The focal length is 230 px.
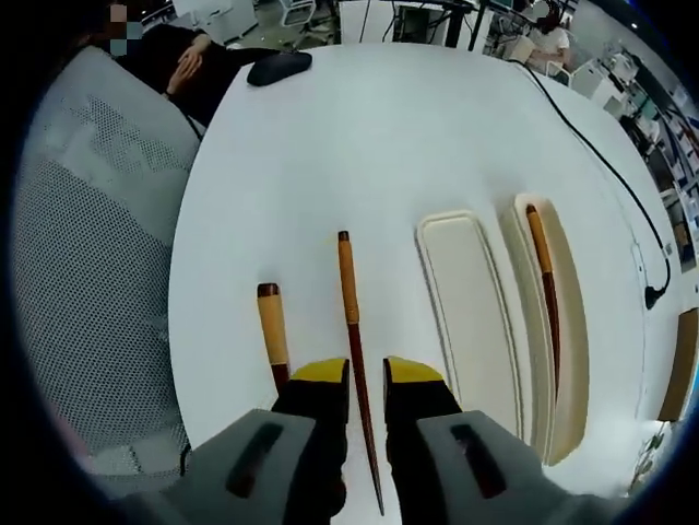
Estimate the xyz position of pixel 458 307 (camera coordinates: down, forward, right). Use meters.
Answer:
(0.035, 0.145, 0.066)

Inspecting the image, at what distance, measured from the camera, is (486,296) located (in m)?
0.15

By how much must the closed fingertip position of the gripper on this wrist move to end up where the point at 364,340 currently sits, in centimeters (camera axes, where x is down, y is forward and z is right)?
(-0.1, 1.3, -0.9)

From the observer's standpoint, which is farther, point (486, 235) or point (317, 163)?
point (317, 163)

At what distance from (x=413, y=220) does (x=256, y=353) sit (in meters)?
0.15

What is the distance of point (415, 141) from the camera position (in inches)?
7.65

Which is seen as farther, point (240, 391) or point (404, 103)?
point (404, 103)

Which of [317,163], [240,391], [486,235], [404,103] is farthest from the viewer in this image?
[404,103]

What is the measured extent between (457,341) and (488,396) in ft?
0.17

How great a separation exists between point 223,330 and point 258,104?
26.4 centimetres

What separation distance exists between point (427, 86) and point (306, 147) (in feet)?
0.60

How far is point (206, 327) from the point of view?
14.3 cm

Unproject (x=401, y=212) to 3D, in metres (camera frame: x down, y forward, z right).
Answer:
(-0.032, 0.169, 0.030)

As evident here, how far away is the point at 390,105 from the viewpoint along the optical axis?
0.702 ft

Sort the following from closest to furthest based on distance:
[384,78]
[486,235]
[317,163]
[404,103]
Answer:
[486,235]
[317,163]
[404,103]
[384,78]

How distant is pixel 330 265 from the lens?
0.16 metres

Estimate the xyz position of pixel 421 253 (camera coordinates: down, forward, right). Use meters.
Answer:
(-0.002, 0.159, 0.042)

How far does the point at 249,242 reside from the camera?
6.49 inches

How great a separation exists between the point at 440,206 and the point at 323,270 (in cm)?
10.2

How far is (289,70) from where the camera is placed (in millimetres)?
238

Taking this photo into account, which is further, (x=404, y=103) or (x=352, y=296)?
(x=404, y=103)

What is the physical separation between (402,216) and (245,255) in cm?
12.3

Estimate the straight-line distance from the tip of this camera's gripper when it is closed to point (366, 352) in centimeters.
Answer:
1.4

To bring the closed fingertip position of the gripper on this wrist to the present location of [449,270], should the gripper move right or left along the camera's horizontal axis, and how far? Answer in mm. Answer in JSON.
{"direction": "right", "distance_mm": 51}

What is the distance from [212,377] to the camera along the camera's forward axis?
130 mm

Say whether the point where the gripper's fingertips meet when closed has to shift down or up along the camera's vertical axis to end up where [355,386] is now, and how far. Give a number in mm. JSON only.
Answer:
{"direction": "down", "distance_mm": 28}

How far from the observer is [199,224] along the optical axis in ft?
0.56
